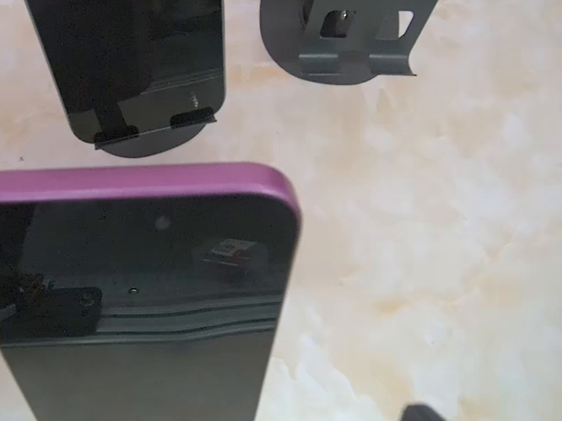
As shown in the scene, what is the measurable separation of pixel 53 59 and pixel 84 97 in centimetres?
2.1

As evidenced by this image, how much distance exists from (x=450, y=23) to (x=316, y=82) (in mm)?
90

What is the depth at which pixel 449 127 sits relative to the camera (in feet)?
0.920

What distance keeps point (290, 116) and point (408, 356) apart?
0.429ft

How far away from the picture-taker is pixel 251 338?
0.389 ft

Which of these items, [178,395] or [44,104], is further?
[44,104]

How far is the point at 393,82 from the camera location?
10.93 inches

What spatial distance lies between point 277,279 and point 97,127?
0.124m

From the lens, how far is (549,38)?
0.304 metres

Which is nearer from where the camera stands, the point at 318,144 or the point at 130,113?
the point at 130,113

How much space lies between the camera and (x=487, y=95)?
28.9 centimetres

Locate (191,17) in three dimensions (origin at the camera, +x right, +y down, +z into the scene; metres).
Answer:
(-0.035, -0.069, 0.165)

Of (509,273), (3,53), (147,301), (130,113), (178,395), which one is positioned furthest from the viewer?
(509,273)

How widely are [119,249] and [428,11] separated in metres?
0.198

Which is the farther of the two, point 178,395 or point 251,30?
point 251,30

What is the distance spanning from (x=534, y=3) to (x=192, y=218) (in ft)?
0.990

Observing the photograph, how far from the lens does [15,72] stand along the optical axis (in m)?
0.228

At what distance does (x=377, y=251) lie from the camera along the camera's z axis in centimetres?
26.0

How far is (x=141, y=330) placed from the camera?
107 millimetres

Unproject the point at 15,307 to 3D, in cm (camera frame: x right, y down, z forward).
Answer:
(-5.9, 2.0, 9.2)

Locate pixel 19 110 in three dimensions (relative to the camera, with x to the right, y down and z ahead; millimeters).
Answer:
(-146, -52, 225)

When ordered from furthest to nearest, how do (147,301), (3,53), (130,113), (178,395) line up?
(3,53)
(130,113)
(178,395)
(147,301)

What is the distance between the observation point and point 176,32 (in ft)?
0.547
